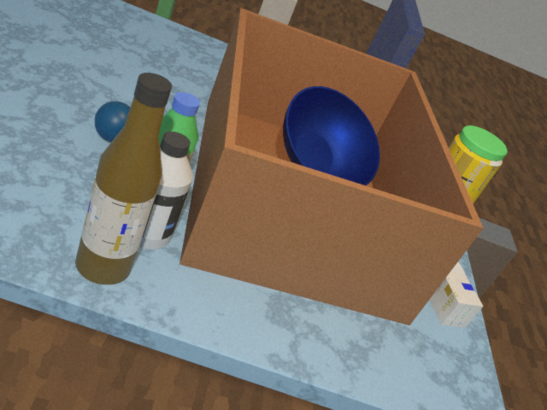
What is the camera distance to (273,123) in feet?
3.40

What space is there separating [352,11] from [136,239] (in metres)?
4.36

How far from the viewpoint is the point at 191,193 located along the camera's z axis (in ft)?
2.67

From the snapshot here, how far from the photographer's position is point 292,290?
2.399 feet

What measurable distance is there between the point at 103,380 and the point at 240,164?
3.497 ft

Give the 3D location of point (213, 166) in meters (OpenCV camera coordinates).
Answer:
(-0.065, -0.042, 0.658)

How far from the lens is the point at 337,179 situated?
0.64 metres

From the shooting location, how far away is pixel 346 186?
0.64m

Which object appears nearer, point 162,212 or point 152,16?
point 162,212

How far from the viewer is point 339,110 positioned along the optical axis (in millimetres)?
886

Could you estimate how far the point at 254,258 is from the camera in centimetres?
69.9

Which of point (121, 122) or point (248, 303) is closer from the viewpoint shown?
point (248, 303)

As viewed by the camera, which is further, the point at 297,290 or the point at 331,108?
the point at 331,108

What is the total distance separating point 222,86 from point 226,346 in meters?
0.37

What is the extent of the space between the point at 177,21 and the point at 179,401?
2340 millimetres

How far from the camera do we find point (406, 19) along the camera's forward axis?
2068 millimetres

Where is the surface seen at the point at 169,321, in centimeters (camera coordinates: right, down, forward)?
(-10.8, 12.2, 63.5)
